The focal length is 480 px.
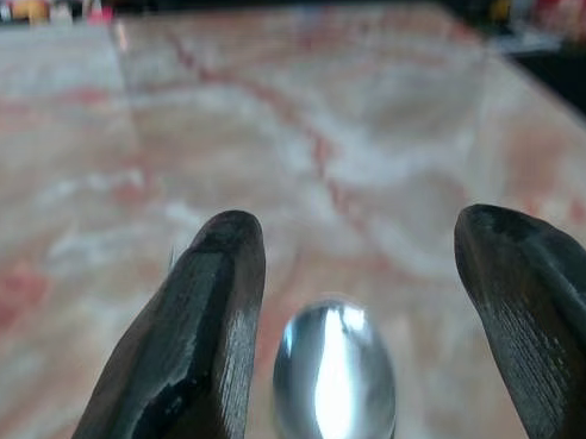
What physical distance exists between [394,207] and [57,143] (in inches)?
9.98

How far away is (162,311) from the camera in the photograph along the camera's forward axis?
0.219 feet

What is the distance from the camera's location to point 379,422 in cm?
14.7

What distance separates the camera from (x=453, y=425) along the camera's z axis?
154 millimetres

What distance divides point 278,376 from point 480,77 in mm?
366

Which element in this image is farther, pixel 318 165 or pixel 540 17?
pixel 540 17

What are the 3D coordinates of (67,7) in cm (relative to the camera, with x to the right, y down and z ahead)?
(-64.4, -60.5, 135.7)

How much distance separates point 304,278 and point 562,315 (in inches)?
6.21

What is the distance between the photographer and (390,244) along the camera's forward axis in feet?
0.76

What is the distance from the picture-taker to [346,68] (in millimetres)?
466

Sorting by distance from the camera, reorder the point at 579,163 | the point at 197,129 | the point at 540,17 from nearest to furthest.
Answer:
the point at 579,163
the point at 197,129
the point at 540,17

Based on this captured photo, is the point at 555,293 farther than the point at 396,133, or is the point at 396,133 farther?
the point at 396,133

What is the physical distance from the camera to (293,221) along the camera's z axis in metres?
0.25

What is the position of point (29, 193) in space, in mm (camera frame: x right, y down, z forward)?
(-160, -16, 297)

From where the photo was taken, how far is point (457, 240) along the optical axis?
0.348ft

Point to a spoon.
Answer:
[335, 387]

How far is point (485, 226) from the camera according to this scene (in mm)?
87

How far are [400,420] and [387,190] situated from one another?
0.468ft
